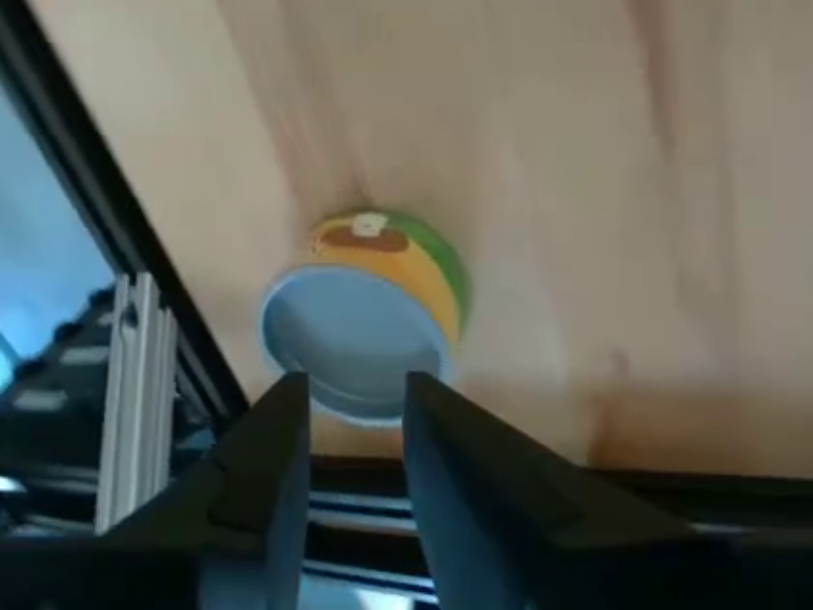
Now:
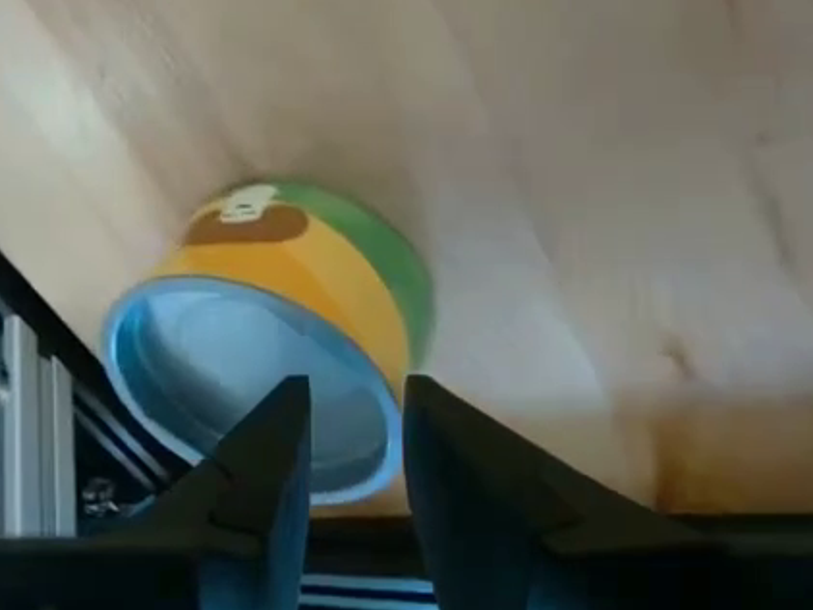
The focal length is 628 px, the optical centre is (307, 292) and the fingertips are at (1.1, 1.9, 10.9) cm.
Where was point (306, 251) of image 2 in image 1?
[407, 261]
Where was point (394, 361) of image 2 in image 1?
[452, 335]
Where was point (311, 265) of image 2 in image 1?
[410, 270]
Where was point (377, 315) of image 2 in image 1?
[445, 306]
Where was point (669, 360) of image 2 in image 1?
[613, 360]
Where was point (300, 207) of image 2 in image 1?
[403, 232]
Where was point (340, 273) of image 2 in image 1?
[426, 277]
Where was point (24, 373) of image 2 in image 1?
[149, 318]
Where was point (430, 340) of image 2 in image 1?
[467, 326]
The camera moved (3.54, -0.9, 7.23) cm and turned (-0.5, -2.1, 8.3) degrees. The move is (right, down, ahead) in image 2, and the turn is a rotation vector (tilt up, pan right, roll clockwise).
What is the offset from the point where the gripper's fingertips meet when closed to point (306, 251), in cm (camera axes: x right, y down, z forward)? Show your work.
Same point in image 1: (407, 261)
Lens distortion: small
Corrected for the turn = (407, 261) rotated by (0.5, 2.1, -8.3) degrees = (425, 239)
Disparity in x = 425 − 306 = 119 px
Pixels from centre = 425 − 307 = 118 px
Depth = (focal length × move right − pixels from centre × move ahead) ÷ disparity = (628 × 3.54 − 118 × 7.23) ÷ 119 = (2223.12 − 853.14) ÷ 119 = 1369.98 ÷ 119 = 11.5 cm
Right of the camera = (x − centre x) × depth ÷ focal length = (306 − 307) × 11.5 ÷ 628 = 0.0 cm
Down from the camera = (y − centre y) × depth ÷ focal length = (251 − 292) × 11.5 ÷ 628 = -0.8 cm
From the fingertips = (right, down, depth) − fingertips = (0.0, -0.8, 11.5) − (1.1, 1.9, 10.9) = (-1.1, -2.7, 0.6) cm
Between the fingers? no
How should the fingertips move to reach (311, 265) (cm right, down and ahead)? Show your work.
Same point in image 1: (410, 270)
Lens distortion: small
Corrected for the turn = (410, 270) rotated by (0.5, 2.1, -8.3) degrees = (429, 248)
Disparity in x = 429 − 311 = 118 px
Pixels from centre = 429 − 307 = 122 px
Depth = (focal length × move right − pixels from centre × move ahead) ÷ disparity = (628 × 3.54 − 122 × 7.23) ÷ 118 = (2223.12 − 882.06) ÷ 118 = 1341.06 ÷ 118 = 11.4 cm
Right of the camera = (x − centre x) × depth ÷ focal length = (311 − 307) × 11.4 ÷ 628 = 0.1 cm
Down from the camera = (y − centre y) × depth ÷ focal length = (265 − 292) × 11.4 ÷ 628 = -0.5 cm
From the fingertips = (right, down, depth) − fingertips = (0.1, -0.5, 11.4) − (1.1, 1.9, 10.9) = (-1.0, -2.4, 0.5) cm
Between the fingers? no
